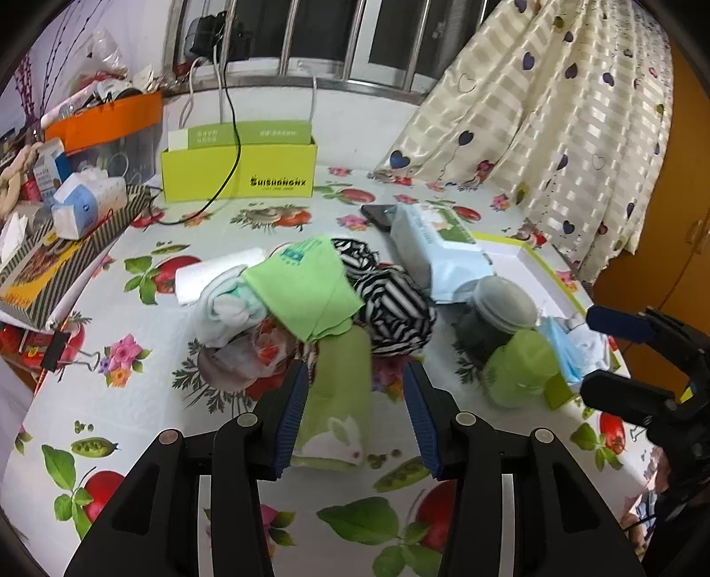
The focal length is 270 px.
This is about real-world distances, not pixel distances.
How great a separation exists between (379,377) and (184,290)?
7.79 inches

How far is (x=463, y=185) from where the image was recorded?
0.636m

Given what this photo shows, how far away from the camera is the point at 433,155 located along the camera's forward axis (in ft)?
1.822

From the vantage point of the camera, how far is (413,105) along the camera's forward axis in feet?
1.632

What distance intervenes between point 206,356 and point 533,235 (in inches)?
23.01

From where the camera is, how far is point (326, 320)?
20.1 centimetres

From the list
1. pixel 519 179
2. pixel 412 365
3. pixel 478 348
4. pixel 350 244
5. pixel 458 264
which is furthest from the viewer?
pixel 519 179

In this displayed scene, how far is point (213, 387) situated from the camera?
0.597ft

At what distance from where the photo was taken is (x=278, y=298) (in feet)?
0.653

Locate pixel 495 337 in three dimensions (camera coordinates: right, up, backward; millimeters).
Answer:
(127, -35, -220)

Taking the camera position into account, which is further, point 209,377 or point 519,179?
point 519,179

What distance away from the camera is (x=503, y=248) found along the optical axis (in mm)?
413

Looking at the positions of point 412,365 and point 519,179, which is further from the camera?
point 519,179

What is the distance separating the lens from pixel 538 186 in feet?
1.851

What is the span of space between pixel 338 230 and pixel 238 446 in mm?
343

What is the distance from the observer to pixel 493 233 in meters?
0.495

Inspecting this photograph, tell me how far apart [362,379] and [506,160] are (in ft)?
2.248

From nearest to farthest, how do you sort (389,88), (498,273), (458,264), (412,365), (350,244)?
1. (412,365)
2. (458,264)
3. (350,244)
4. (498,273)
5. (389,88)

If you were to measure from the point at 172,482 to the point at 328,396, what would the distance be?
0.119 meters

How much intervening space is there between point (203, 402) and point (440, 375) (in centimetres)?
19.8

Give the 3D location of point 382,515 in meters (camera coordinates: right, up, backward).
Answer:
(0.019, -0.141, -0.135)

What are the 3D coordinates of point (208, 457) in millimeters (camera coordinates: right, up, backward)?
(-43, -48, -63)
